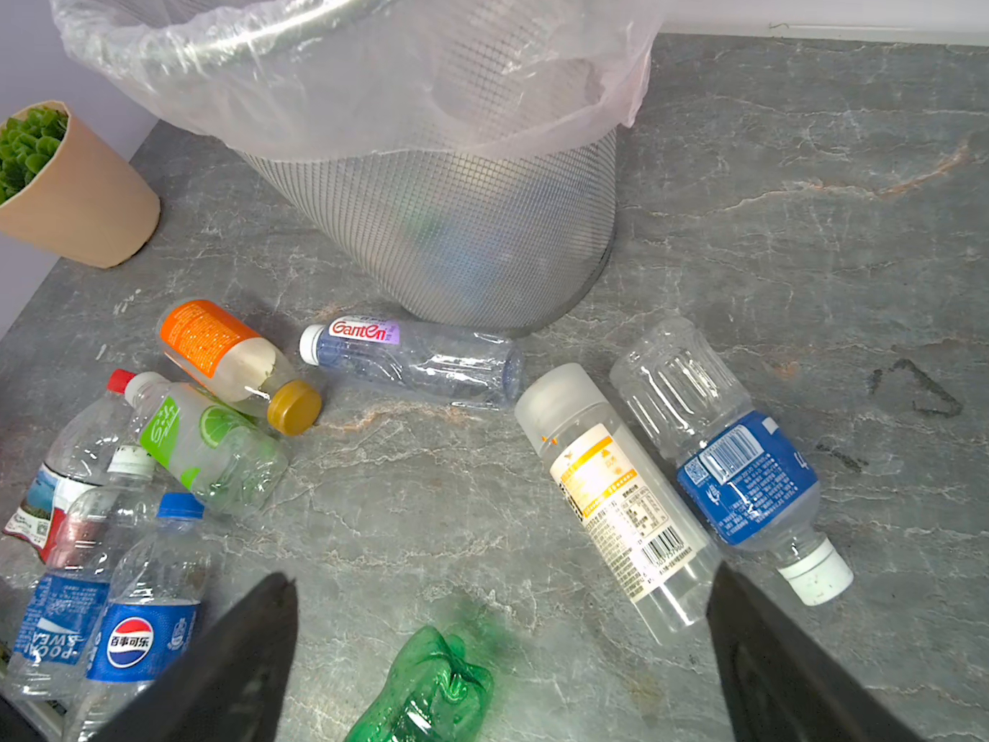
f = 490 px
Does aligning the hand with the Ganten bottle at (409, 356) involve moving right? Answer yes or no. no
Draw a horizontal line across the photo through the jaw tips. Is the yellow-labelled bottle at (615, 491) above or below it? above
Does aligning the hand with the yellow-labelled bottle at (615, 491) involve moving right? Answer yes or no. yes
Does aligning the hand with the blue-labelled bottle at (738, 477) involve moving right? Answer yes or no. yes
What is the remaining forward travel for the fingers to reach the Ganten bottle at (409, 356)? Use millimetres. about 247 millimetres
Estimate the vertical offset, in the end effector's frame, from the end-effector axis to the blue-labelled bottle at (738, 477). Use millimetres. down: 102 millimetres
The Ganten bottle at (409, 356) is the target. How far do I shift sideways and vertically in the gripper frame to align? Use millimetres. left: 64 millimetres and down: 93 millimetres
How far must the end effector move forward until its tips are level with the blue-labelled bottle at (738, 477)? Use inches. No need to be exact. about 5 inches
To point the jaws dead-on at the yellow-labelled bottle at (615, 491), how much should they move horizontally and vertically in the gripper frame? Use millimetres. right: 68 millimetres and down: 119 millimetres
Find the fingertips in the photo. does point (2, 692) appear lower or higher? lower
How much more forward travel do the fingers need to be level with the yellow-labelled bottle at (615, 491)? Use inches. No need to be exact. about 6 inches
